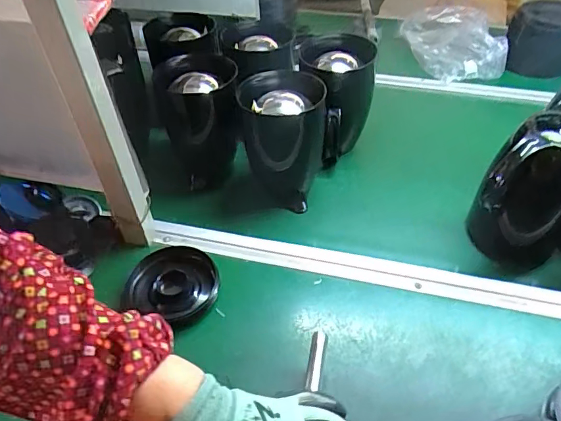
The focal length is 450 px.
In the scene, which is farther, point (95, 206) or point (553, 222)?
point (95, 206)

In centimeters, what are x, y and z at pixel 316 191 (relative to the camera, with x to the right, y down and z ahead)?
(6.1, -3.3, 77.0)

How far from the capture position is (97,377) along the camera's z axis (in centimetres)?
33.4

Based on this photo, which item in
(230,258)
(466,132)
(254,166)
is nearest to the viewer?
(230,258)

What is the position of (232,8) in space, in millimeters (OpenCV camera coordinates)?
(-117, -495, 1113)

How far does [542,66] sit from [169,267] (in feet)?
3.206

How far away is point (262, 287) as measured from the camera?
2.097 ft

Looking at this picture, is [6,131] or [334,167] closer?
[6,131]

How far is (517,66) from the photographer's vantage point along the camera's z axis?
1058 mm

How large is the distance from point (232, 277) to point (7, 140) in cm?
38.8

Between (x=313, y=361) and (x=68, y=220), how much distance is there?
441 mm

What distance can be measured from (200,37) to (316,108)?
317 millimetres

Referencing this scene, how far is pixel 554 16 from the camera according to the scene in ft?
3.216

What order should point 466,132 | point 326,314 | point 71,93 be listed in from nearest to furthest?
point 71,93 < point 326,314 < point 466,132

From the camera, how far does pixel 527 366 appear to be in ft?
1.763

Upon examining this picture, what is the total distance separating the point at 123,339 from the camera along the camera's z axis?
13.37 inches

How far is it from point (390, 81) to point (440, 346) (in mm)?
628

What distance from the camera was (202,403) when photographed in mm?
358

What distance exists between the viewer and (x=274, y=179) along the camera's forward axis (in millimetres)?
765

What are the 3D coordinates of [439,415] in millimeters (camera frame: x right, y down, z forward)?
(180, 233, 507)

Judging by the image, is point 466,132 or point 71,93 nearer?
point 71,93

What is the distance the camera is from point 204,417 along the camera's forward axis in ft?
1.154

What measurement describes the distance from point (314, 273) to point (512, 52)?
0.778 meters
